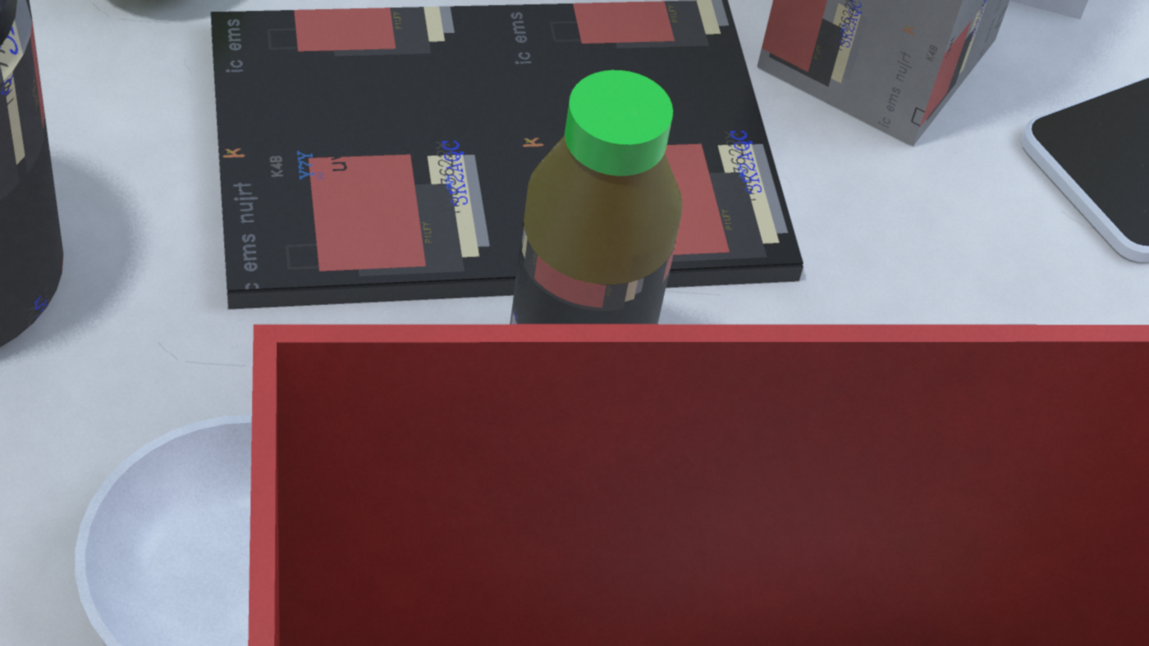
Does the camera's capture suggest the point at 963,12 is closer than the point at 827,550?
No

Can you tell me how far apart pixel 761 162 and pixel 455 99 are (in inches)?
4.50

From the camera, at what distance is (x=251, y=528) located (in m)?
0.377

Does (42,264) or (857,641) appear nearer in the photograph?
(857,641)

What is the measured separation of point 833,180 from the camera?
29.80 inches

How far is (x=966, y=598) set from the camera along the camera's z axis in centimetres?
50.7

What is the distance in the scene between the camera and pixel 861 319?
0.716m

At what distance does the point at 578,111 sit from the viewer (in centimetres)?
58.5

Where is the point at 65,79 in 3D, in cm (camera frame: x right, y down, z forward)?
(-18.6, -8.9, 74.8)

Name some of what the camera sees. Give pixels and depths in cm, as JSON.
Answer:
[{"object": "book", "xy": [457, 138], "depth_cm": 73.7}]

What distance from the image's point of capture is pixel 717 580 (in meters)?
0.490

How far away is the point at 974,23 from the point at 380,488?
1.285 feet

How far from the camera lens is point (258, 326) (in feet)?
1.335

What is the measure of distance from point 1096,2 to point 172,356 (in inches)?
16.07

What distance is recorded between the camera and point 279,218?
70.4 cm

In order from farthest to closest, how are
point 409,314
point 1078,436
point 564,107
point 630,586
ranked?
point 564,107, point 409,314, point 630,586, point 1078,436

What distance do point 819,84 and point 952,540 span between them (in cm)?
32.5

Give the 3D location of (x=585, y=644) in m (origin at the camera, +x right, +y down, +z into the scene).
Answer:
(0.003, 0.080, 0.509)
